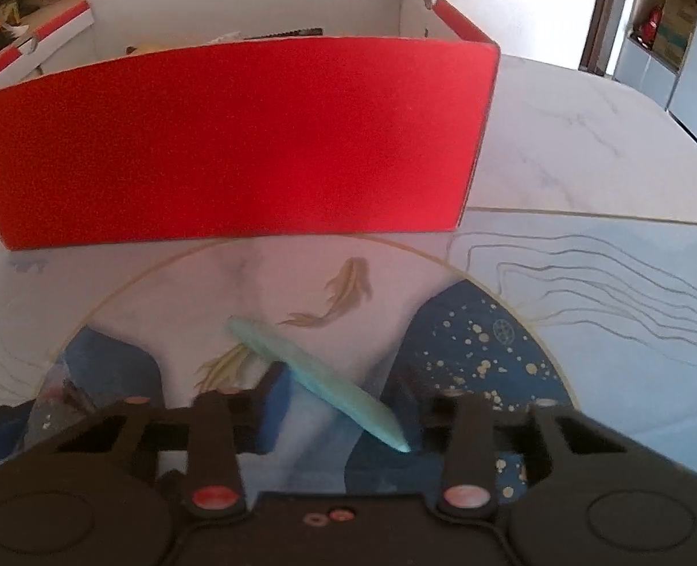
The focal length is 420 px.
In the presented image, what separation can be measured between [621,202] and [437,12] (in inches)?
7.14

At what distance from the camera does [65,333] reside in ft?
0.58

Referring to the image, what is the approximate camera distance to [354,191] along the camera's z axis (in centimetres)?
19.9

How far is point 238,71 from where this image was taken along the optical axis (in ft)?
0.47

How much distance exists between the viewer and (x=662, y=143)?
0.33 m

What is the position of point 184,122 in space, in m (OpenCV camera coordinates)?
(-0.067, -0.066, 0.158)

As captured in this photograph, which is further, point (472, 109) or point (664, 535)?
point (472, 109)

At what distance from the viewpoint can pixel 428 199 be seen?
0.21 m

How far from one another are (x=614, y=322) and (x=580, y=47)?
1.15 metres

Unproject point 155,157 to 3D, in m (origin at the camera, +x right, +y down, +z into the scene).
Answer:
(-0.086, -0.056, 0.171)

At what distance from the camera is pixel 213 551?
0.05 m

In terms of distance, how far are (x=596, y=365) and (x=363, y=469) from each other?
118 millimetres

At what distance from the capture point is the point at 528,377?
6.76 inches

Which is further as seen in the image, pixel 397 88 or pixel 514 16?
pixel 514 16

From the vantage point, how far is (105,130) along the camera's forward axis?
0.508 feet

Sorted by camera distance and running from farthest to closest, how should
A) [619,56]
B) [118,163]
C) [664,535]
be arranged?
[619,56] → [118,163] → [664,535]

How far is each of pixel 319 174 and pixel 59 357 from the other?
0.15 m

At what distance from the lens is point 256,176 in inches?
7.36

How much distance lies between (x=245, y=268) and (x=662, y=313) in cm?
23.0

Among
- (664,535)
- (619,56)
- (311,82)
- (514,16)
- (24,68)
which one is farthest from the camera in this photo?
(619,56)

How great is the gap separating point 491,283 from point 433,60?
11.1cm

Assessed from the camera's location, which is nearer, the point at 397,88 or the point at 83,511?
the point at 83,511

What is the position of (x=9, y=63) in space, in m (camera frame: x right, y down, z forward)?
(-0.212, -0.136, 0.176)
